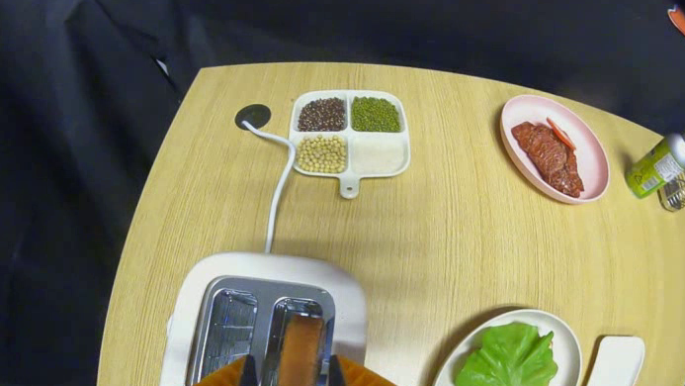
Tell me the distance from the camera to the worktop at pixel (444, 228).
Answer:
~37.8 centimeters.
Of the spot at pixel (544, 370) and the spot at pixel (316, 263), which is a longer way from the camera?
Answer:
The spot at pixel (544, 370).
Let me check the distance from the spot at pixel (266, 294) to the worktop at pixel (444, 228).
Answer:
~25.7 centimeters.
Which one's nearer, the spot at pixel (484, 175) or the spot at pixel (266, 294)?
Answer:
The spot at pixel (266, 294).
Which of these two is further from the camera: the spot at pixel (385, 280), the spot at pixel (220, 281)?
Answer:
The spot at pixel (385, 280).
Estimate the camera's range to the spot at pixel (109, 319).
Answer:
~30.8 centimeters.
